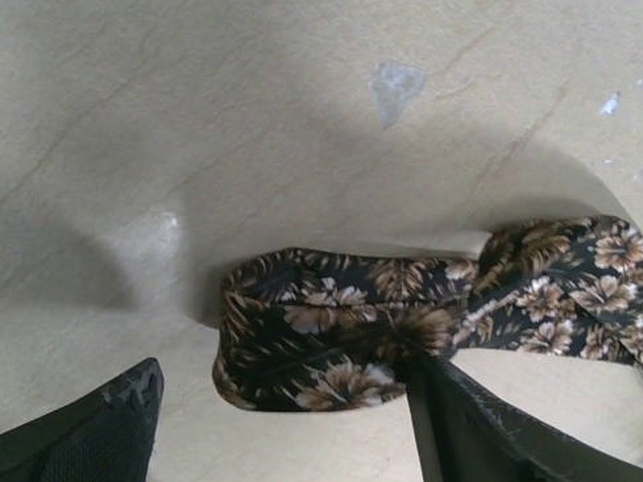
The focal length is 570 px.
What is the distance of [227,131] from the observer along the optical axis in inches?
5.71

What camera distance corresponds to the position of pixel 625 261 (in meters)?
0.21

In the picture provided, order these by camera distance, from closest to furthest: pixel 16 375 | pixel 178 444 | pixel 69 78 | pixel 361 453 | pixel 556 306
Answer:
pixel 69 78
pixel 16 375
pixel 178 444
pixel 556 306
pixel 361 453

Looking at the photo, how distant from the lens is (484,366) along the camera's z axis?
9.52 inches

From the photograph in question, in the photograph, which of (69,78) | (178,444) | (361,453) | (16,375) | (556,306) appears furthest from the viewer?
(361,453)

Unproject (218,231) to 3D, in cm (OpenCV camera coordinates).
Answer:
(-2.9, -0.3, 15.8)

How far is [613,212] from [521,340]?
0.06 metres

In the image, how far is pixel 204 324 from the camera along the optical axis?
17.3cm

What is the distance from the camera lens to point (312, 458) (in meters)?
0.23

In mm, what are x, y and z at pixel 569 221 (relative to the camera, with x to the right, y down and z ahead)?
(90, -7, 204)

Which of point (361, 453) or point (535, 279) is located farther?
point (361, 453)

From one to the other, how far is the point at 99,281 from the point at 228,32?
73 mm

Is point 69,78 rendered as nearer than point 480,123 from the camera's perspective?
Yes

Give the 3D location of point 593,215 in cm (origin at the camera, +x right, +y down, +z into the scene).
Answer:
(10.5, -1.0, 21.8)

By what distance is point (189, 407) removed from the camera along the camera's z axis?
0.614ft

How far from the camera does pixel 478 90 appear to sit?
169 millimetres

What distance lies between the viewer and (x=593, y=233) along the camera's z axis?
0.20 m

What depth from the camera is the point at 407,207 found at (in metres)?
0.18

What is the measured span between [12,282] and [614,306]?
0.706ft

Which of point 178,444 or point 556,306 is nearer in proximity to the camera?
point 178,444

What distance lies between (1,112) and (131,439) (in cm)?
7.6

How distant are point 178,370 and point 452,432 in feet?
0.31

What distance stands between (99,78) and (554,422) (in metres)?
0.27
